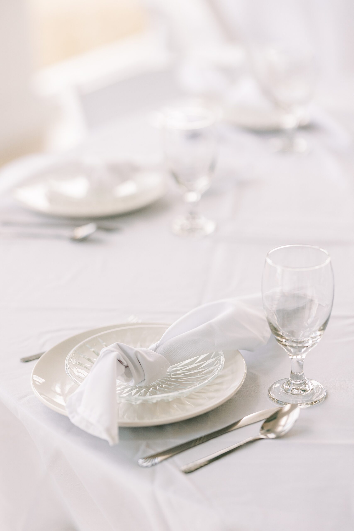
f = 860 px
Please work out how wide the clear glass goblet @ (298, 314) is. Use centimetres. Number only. 6.7
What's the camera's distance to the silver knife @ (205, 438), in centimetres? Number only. 85.9
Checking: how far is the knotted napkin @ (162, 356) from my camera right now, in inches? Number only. 36.5
